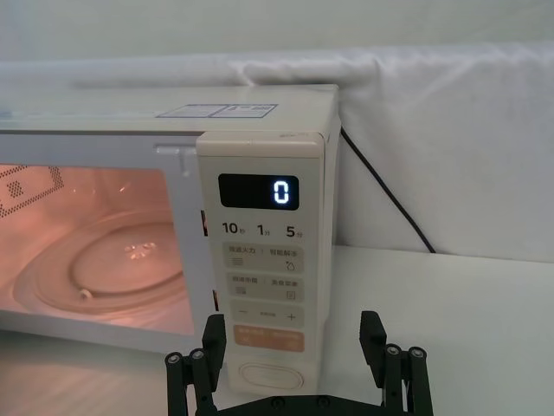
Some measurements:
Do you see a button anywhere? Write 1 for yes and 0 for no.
1
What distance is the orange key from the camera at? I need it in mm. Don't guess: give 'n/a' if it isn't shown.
Roughly 278 mm.
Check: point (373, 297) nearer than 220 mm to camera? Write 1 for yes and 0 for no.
0
